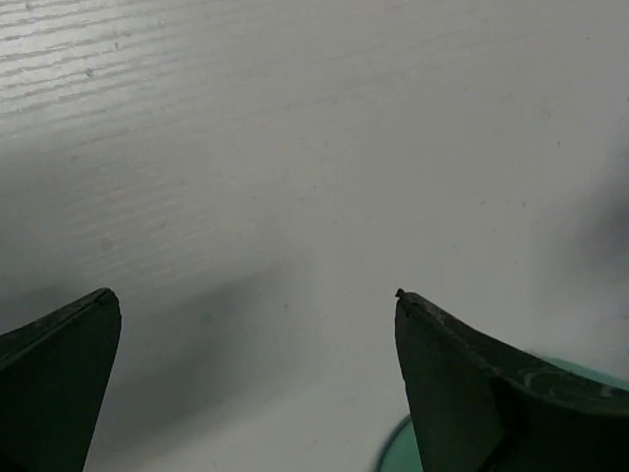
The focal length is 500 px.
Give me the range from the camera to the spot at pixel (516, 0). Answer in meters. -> Around 0.287 meters.
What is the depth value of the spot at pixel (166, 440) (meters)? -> 0.213 meters.
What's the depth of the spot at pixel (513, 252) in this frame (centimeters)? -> Depth: 32.9 centimeters.
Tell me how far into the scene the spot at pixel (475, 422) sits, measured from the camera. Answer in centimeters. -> I'd say 9.1 centimeters.
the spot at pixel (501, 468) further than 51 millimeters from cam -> Yep
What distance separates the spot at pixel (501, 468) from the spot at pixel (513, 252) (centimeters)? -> 26.7 centimeters
